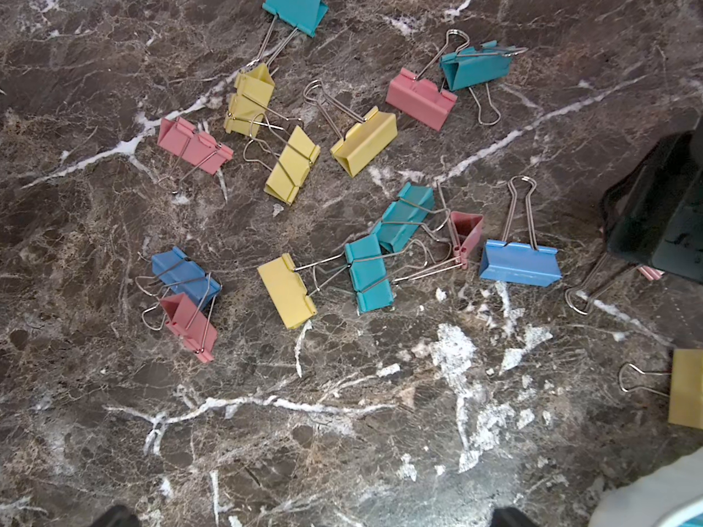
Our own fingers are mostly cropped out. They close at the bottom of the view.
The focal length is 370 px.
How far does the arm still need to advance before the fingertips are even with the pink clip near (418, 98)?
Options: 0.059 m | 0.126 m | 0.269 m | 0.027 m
0.269 m
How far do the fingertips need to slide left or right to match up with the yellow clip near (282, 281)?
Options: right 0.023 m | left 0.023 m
left 0.023 m
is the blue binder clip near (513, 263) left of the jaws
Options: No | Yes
No
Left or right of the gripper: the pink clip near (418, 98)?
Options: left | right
right
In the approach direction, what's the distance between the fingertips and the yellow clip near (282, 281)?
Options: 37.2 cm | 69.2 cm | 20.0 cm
20.0 cm
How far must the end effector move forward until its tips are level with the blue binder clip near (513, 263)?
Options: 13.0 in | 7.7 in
7.7 in
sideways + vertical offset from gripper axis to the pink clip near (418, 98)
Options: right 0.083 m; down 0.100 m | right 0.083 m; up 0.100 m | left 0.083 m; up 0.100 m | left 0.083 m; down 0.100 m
right 0.083 m; up 0.100 m
